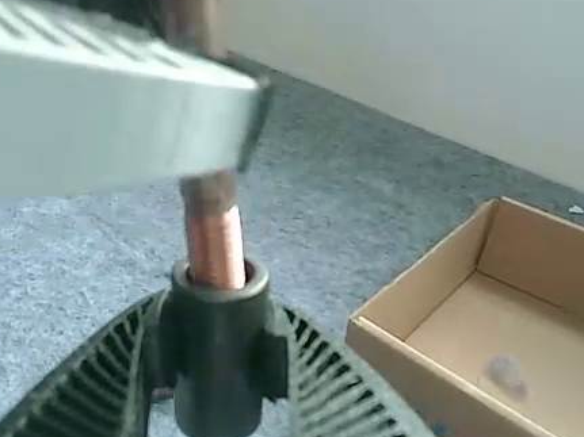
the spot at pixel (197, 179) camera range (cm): 10.1
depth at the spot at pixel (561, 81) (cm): 45.1
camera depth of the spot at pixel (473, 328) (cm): 32.7
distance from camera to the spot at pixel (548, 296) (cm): 34.7
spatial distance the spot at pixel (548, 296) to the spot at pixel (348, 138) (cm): 21.8
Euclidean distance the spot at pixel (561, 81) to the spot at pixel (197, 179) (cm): 41.7
